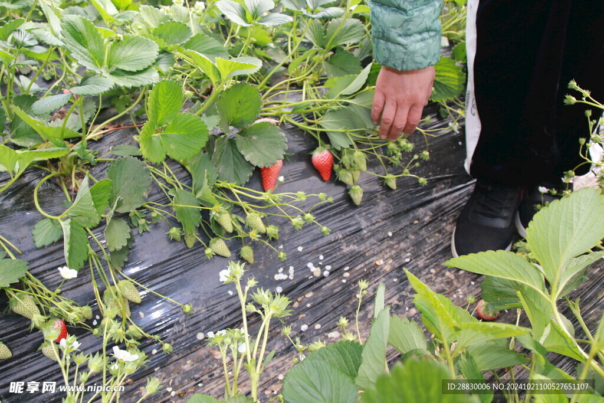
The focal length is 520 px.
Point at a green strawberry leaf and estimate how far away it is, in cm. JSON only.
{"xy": [501, 268], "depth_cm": 49.1}
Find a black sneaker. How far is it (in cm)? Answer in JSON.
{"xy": [486, 220], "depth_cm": 100.5}
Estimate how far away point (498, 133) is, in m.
0.957
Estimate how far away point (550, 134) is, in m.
0.916
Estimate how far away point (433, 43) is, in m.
0.822
